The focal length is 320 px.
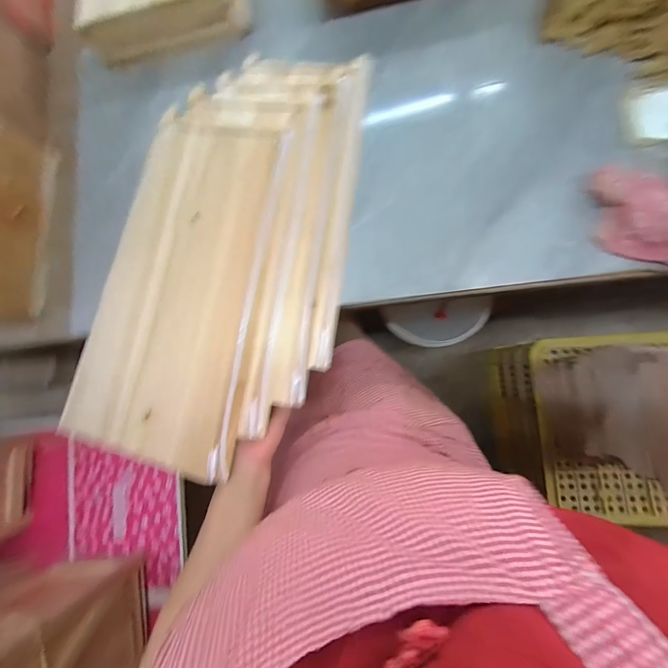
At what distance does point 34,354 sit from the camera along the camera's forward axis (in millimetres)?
891

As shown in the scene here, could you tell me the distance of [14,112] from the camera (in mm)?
515

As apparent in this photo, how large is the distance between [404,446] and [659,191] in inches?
16.82

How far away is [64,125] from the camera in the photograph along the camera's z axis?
56.9 centimetres

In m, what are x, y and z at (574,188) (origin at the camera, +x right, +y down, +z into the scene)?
(0.300, -0.182, 0.396)

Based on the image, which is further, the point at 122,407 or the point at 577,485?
the point at 577,485

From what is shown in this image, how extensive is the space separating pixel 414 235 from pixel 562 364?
446mm

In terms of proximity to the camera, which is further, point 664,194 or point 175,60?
point 175,60

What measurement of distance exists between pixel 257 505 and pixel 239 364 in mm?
169

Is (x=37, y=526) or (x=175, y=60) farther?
(x=37, y=526)

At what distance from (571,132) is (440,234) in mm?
200

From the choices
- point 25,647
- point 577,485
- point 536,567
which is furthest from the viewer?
point 577,485

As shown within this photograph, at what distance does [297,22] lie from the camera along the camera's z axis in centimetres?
49.0

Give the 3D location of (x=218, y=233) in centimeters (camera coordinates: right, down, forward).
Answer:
(-14.6, -12.7, 40.1)

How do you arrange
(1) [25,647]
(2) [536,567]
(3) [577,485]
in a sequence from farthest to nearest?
1. (3) [577,485]
2. (1) [25,647]
3. (2) [536,567]

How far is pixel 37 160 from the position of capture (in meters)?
0.55

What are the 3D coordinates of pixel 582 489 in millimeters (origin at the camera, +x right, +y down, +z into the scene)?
(547, 343, 697)

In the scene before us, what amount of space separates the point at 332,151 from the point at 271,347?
275 millimetres

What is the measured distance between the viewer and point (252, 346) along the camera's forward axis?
388 mm

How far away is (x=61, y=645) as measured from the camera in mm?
491

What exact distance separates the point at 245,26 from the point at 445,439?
68.8 cm

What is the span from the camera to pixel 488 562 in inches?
6.66

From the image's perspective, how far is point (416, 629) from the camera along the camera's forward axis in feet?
0.46
